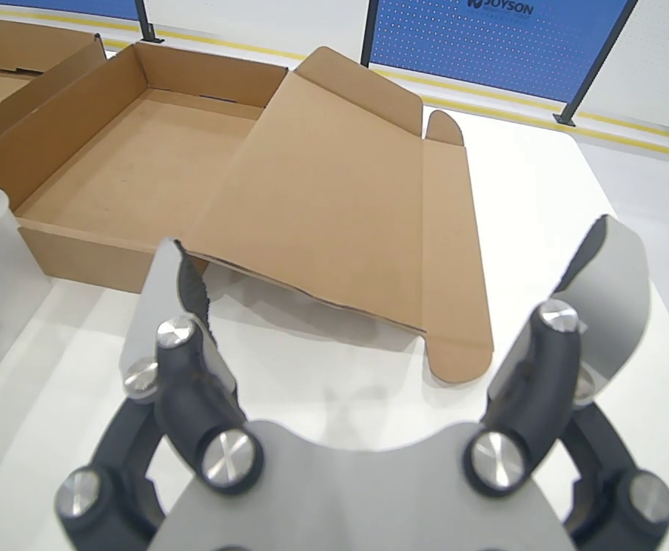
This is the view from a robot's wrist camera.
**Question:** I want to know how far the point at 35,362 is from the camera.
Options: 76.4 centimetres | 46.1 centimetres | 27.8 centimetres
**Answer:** 27.8 centimetres

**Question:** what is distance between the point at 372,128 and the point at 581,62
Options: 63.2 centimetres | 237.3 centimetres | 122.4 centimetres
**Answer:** 237.3 centimetres

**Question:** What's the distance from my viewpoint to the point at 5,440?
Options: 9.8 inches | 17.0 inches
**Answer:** 9.8 inches

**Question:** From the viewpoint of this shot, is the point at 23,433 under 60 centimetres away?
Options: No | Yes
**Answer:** Yes

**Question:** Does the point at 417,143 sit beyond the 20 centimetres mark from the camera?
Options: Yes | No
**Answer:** Yes

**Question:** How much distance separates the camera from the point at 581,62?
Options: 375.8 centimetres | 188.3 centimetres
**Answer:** 188.3 centimetres

